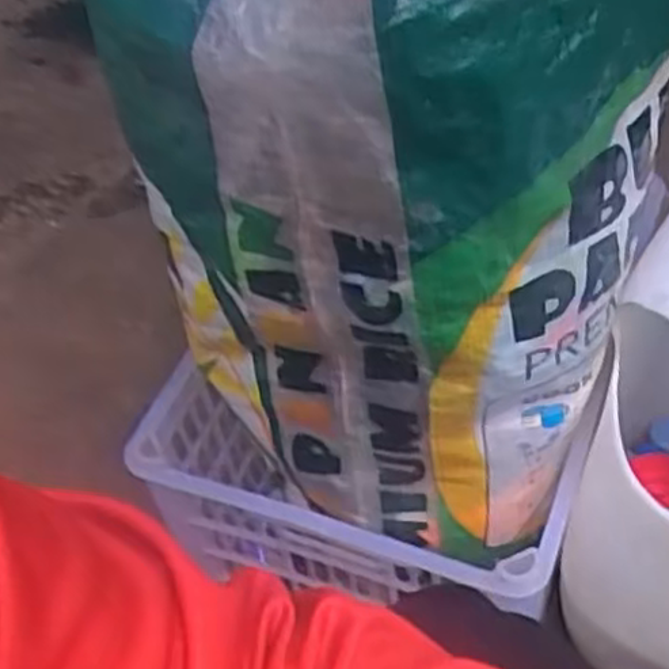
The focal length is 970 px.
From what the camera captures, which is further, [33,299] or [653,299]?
[33,299]

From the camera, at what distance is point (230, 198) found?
46.9 centimetres

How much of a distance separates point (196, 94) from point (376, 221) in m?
0.094

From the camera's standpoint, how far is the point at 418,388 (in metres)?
0.555

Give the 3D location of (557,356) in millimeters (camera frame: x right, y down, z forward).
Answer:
(126, 12, 536)

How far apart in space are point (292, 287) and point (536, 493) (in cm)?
26.7

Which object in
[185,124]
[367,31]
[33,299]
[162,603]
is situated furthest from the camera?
[33,299]

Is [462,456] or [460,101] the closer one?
[460,101]

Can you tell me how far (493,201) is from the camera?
42.6cm

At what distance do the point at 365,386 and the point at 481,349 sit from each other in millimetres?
80

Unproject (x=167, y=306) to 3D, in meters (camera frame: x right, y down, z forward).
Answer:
(-0.173, -0.029, 1.062)

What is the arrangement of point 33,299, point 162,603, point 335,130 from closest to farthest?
point 162,603
point 335,130
point 33,299

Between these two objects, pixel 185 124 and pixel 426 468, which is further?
pixel 426 468

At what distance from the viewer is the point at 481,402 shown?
1.799 ft

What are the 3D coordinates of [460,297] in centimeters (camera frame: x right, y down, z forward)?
(6.3, -1.8, 47.7)

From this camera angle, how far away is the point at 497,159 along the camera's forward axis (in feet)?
1.341

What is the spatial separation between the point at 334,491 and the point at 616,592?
0.208 m

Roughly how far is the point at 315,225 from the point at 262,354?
0.130 m

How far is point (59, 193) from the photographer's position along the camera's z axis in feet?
3.870

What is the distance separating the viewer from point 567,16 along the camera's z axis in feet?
1.261

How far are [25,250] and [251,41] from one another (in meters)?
0.794

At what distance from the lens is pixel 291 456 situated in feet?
2.059

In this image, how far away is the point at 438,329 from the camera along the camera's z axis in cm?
49.9
